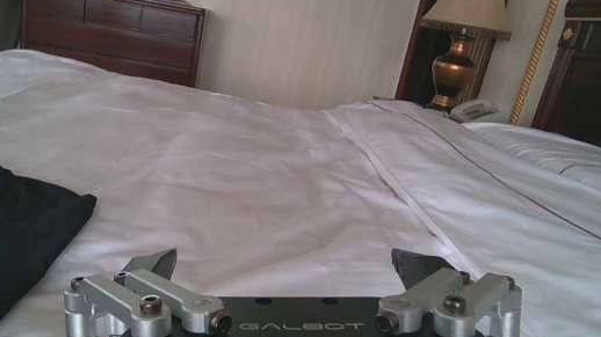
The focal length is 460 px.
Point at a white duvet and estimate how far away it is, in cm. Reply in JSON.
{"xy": [275, 199], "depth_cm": 74.2}
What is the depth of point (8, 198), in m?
0.566
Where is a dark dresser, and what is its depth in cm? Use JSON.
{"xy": [131, 34], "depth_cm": 296.3}
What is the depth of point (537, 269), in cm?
55.9
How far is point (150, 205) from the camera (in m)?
0.638
